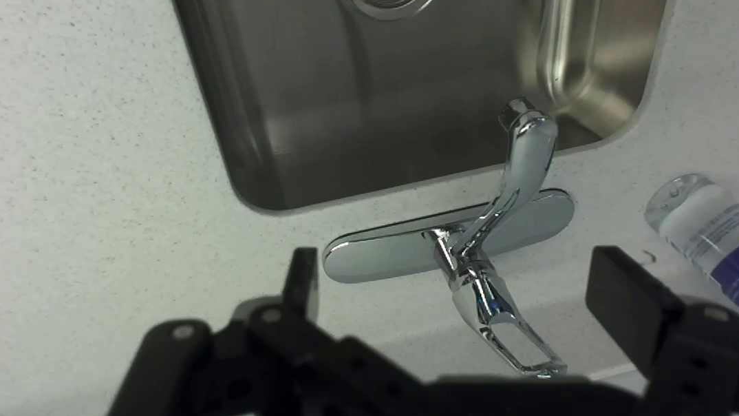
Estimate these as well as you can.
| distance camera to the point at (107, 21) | 33 cm |
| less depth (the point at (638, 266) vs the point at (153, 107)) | the point at (638, 266) |
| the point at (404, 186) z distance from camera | 47 cm |
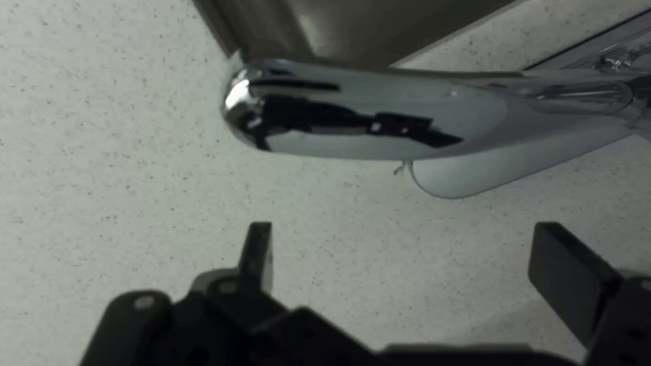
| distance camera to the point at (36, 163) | 28 cm |
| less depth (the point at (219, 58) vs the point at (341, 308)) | the point at (219, 58) |
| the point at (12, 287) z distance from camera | 32 cm |
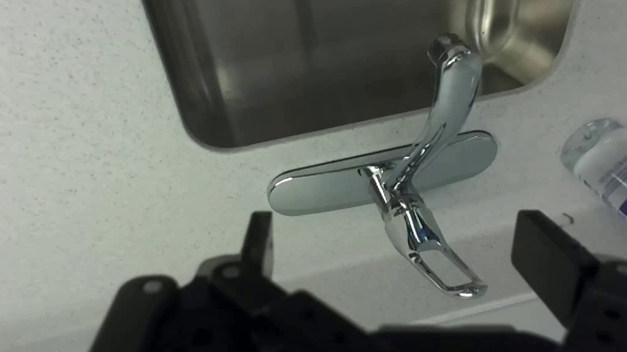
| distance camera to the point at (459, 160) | 50 cm |
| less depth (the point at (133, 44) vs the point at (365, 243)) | the point at (133, 44) |
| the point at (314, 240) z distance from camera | 54 cm |
